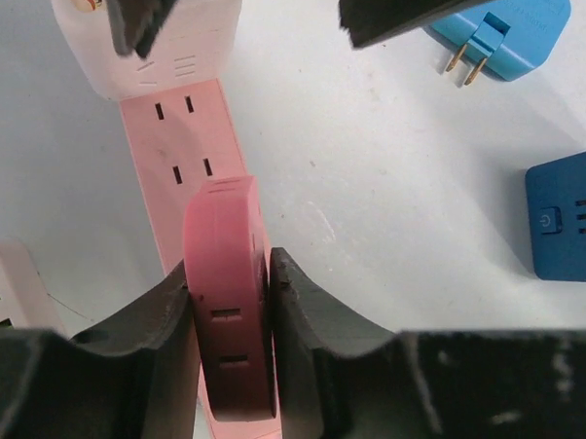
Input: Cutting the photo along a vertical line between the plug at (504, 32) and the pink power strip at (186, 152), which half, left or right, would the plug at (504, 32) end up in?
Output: right
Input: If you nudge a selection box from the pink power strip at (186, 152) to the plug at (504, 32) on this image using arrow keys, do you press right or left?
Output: right
